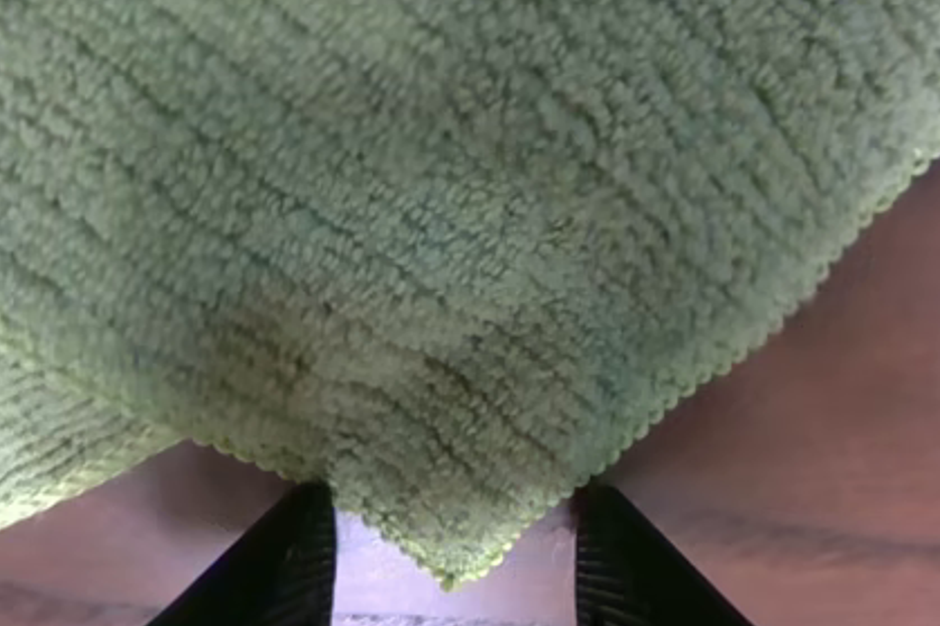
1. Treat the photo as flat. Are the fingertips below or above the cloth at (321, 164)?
Below
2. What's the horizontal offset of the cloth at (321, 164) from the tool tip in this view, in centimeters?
Left 1.3 centimeters
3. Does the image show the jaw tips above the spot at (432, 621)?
Yes
